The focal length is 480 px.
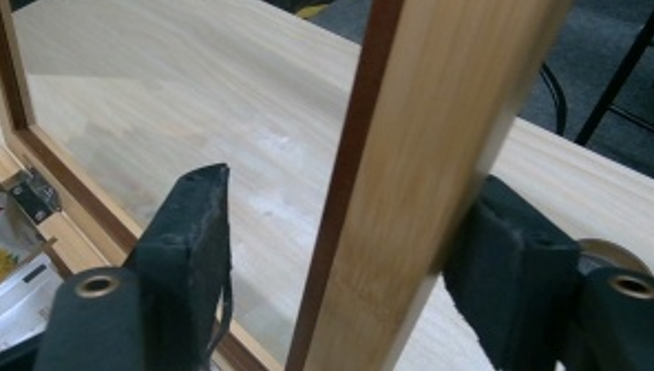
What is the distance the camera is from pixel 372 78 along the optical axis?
7.1 centimetres

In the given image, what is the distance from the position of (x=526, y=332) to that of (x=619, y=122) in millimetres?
1276

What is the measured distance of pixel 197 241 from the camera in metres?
0.069

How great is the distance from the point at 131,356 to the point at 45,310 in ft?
0.634

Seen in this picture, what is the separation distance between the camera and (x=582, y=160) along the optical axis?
0.325 metres

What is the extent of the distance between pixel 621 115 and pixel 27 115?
1.229 m

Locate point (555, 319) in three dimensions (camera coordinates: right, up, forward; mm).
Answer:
(33, -19, 72)

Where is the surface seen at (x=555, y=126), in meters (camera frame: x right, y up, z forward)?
(0.547, 0.142, 1.189)

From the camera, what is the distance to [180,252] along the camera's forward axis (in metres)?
0.066

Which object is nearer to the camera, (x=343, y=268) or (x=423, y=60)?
(x=423, y=60)

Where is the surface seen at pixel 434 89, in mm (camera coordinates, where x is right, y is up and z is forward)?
(14, 12, 63)

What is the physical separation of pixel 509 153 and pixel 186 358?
30.3 cm

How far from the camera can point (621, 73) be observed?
917 millimetres

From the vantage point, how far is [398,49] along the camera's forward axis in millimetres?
71

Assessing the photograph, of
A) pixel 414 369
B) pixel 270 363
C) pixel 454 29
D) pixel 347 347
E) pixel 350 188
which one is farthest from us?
pixel 414 369

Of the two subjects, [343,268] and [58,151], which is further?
[58,151]

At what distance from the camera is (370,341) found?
0.322 feet

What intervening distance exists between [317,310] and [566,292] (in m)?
0.057

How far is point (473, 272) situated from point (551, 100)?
51.29 inches

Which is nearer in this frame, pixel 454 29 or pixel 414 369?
pixel 454 29

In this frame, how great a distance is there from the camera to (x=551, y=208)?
0.302 meters

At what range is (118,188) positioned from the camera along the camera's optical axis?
184 mm

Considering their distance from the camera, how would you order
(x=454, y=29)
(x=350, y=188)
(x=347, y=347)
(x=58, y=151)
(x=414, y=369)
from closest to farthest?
(x=454, y=29) < (x=350, y=188) < (x=347, y=347) < (x=58, y=151) < (x=414, y=369)
